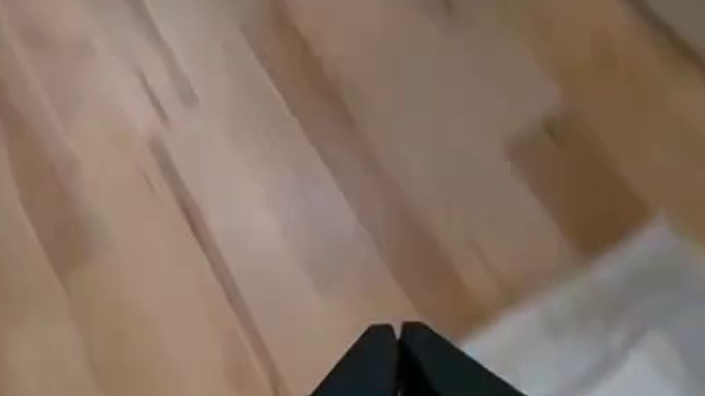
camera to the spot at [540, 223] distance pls 0.33 m.
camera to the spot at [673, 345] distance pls 0.28 m.
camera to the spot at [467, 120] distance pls 0.35 m.
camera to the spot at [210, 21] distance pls 0.40 m.
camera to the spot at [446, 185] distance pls 0.35 m.
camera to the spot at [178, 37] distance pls 0.40 m.
